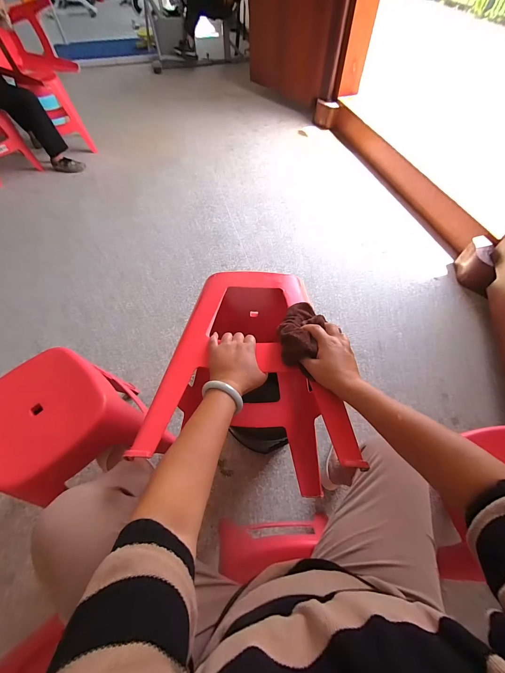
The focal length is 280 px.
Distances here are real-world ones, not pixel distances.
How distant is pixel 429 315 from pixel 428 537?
1166mm

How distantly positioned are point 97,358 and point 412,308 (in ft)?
5.15

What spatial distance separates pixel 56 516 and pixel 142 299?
1.21 metres

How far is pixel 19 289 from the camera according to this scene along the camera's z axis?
5.115 ft

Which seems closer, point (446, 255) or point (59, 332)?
point (59, 332)

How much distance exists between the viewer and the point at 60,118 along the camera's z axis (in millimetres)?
1973

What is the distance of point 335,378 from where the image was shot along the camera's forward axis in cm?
45.8

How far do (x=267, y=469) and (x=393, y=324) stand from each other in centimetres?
92.9

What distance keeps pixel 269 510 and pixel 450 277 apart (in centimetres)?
152.0

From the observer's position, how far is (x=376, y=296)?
58.95 inches

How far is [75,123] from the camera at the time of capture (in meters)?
2.03

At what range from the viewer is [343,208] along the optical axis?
6.331ft

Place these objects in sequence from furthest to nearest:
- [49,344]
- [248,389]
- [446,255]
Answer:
[446,255] → [49,344] → [248,389]

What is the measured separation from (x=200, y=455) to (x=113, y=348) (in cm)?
113.3

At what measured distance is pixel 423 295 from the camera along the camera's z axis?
4.873 feet

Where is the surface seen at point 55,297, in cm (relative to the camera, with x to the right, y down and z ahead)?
(-107.0, -21.1, 152.4)

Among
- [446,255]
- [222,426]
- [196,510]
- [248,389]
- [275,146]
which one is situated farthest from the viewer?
[275,146]

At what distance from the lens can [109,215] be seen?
189.6cm

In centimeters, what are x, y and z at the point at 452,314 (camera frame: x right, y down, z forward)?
(100.5, -11.2, 141.2)

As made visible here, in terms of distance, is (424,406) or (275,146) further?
(275,146)

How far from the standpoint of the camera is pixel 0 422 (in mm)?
635

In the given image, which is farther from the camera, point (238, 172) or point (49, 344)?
point (238, 172)

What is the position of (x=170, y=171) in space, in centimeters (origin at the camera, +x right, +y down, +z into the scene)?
(-61.2, -122.8, 209.0)
